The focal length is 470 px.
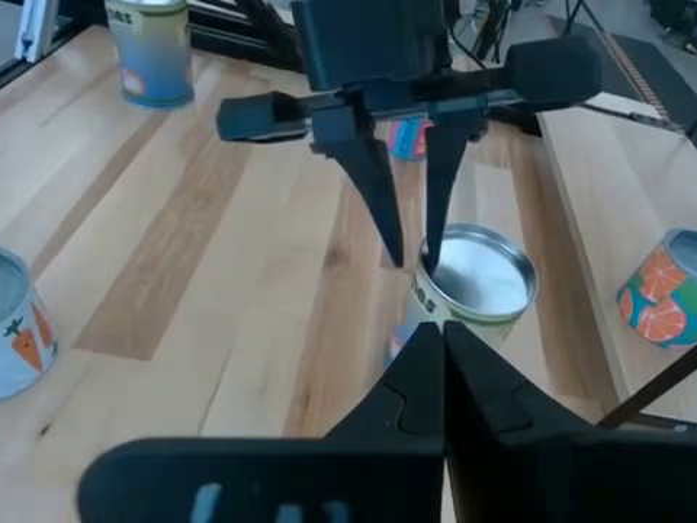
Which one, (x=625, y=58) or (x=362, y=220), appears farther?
(x=625, y=58)

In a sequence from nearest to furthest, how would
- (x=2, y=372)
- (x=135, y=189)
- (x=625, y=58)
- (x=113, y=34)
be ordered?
(x=2, y=372) → (x=135, y=189) → (x=113, y=34) → (x=625, y=58)

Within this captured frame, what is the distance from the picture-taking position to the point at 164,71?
0.461m

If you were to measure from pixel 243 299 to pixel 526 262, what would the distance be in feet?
0.649

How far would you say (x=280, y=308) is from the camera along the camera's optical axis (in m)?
0.346

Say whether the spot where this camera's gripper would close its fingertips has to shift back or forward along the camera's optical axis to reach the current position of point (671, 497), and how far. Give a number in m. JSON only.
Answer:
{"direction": "back", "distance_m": 0.074}

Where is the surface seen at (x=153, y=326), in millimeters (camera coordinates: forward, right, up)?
(320, -128, -43)

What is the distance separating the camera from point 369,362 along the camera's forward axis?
32.7 cm

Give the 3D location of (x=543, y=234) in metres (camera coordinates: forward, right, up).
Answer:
(0.453, 0.194, 0.027)

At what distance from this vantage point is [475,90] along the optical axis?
0.712 feet

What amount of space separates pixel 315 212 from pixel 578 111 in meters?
0.366

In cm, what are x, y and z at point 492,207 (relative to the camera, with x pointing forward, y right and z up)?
(46.9, 14.7, 5.5)

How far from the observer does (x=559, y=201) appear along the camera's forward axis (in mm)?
497

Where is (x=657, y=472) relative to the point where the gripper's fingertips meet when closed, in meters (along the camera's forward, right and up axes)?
(-0.075, 0.003, 0.003)

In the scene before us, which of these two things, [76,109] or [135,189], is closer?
[135,189]

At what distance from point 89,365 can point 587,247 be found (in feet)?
1.223

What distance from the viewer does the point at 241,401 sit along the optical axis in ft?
0.965

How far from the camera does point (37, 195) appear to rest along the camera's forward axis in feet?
1.253

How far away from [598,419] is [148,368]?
306 mm

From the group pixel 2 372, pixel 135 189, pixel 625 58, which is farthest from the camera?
pixel 625 58

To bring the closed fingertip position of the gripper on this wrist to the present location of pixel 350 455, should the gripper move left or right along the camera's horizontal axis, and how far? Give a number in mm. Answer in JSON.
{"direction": "left", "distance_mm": 19}

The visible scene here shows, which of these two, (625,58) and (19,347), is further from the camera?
(625,58)

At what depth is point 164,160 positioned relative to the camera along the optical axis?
434 millimetres

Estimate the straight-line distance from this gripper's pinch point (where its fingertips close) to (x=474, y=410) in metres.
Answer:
0.039

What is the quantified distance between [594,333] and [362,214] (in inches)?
8.82

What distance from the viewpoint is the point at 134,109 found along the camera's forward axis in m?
0.477

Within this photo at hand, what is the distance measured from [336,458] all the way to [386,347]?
1.005ft
